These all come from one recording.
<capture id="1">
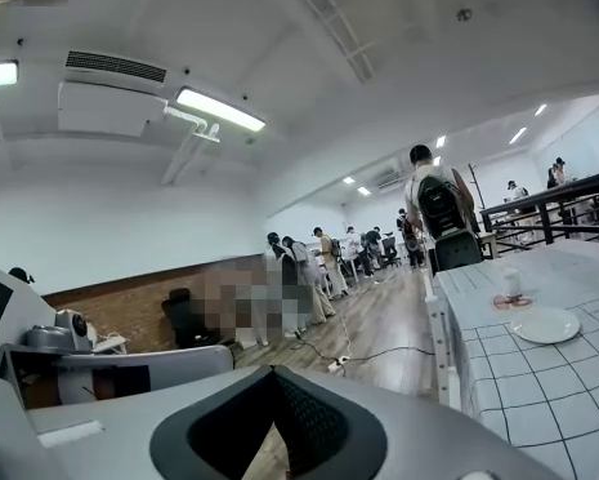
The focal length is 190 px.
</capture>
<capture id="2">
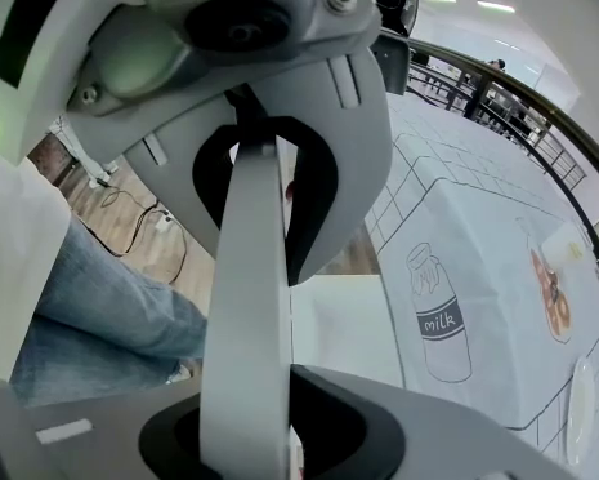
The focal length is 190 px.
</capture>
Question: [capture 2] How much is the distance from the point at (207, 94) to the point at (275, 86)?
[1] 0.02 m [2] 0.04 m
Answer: [1] 0.02 m

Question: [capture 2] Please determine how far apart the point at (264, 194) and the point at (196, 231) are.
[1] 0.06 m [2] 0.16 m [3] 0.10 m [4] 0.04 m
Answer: [4] 0.04 m

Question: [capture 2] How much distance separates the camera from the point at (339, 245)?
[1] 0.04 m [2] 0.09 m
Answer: [2] 0.09 m

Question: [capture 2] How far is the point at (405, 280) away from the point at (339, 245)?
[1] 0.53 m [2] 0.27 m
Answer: [2] 0.27 m

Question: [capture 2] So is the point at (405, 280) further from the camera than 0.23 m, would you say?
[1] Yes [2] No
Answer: [1] Yes

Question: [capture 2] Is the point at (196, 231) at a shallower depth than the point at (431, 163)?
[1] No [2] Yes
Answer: [2] Yes

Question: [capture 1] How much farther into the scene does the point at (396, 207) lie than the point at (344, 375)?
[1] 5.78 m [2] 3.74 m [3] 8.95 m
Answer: [2] 3.74 m

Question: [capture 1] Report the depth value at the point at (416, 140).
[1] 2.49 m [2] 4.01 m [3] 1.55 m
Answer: [1] 2.49 m

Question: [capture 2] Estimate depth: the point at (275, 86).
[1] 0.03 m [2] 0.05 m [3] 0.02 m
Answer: [2] 0.05 m

